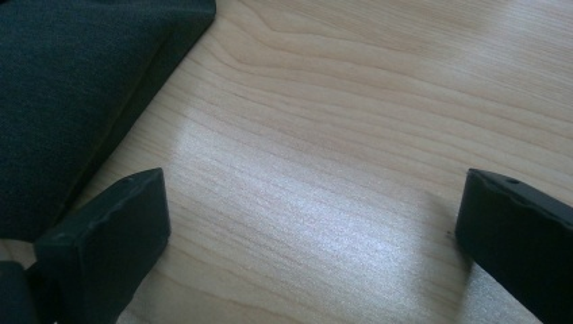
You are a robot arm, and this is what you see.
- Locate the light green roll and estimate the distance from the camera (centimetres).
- Can't see any light green roll.
- How much is the distance from pixel [250, 250] to pixel [142, 277] in centimetres?
- Roughly 3.2 cm.
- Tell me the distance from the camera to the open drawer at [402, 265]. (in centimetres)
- Not in frame.
